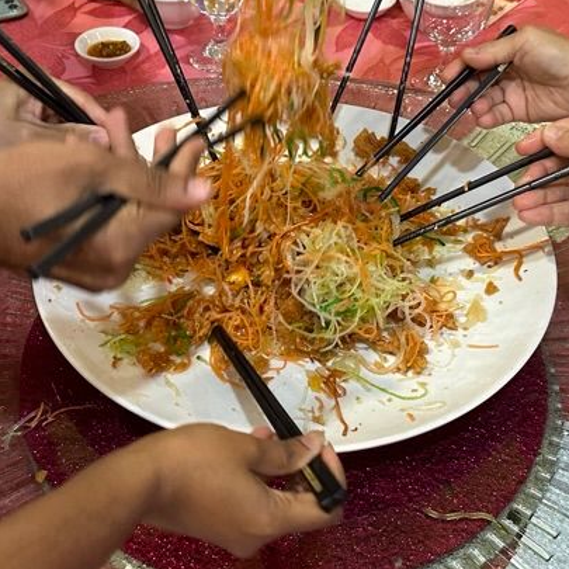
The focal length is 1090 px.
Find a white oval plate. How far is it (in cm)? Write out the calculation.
Position in the image: (365, 408)
Opposite edges: (76, 368), (555, 304)
Apparent span = sqrt((555 - 76)^2 + (368 - 304)^2) = 483 px
Physical span: about 33.3 cm
Depth = focal length * physical span / apparent span = 1090 * 33.3 / 483 = 75.1 cm
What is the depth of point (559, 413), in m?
0.746
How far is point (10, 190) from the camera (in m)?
0.580
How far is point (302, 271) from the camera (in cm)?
80.0
